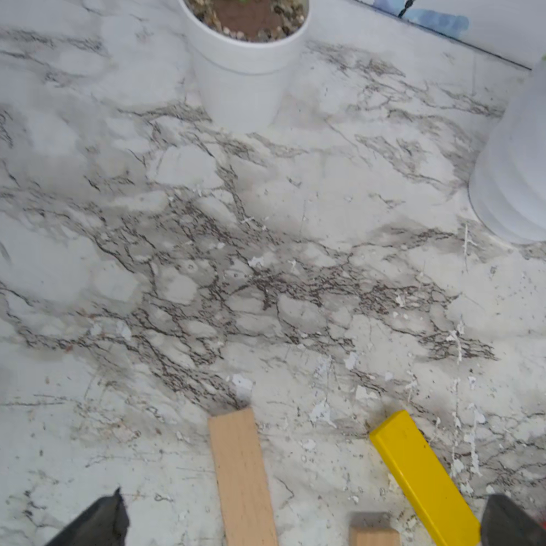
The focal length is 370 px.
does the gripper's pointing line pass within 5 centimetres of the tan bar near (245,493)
nope
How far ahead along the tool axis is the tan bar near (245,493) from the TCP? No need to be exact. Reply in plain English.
The gripper's remaining advance to be level with the tan bar near (245,493) is 9 centimetres.
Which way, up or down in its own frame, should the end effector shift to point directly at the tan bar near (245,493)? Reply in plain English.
For pointing at the tan bar near (245,493), the required vertical shift in the end effector's frame is down.
